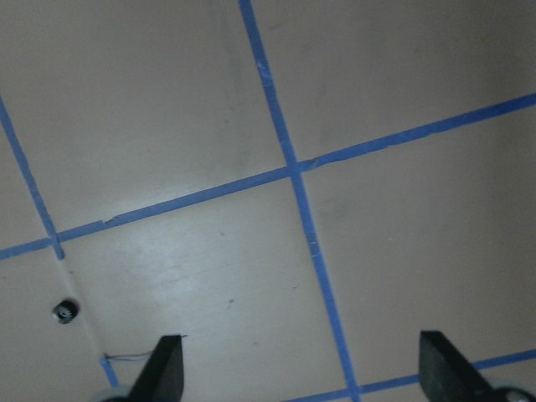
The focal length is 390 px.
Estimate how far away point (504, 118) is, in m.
0.33
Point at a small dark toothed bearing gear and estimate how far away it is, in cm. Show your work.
Location: (65, 310)
Edge pixels: (59, 304), (73, 318)
Size in pixels = sqrt((73 - 59)**2 + (318 - 304)**2) = 20 px
Real size ~ 2.0 cm
Distance = focal length * real size / size in pixels = 390 * 2.0 / 20 = 39.0 cm
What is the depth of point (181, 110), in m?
0.35
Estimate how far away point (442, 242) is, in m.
0.36
